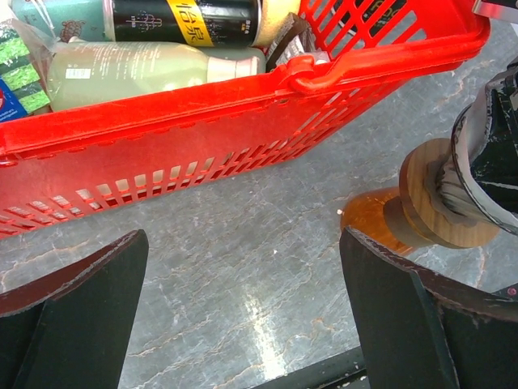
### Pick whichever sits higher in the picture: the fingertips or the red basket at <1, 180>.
the red basket at <1, 180>

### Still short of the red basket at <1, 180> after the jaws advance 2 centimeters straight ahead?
yep

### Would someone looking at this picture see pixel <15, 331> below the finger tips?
yep

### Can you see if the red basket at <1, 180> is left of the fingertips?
yep

